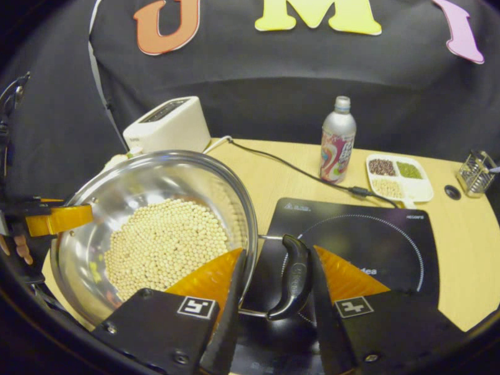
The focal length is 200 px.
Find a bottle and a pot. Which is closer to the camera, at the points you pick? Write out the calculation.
Bottle: at (337, 140), depth ≈ 35.9 cm
Pot: at (155, 187), depth ≈ 24.2 cm
Depths: 24.2 < 35.9
Answer: pot
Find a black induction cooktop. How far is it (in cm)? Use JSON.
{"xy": [377, 242], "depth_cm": 24.8}
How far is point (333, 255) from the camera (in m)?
0.121
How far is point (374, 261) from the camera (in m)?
0.225
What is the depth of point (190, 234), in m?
0.204
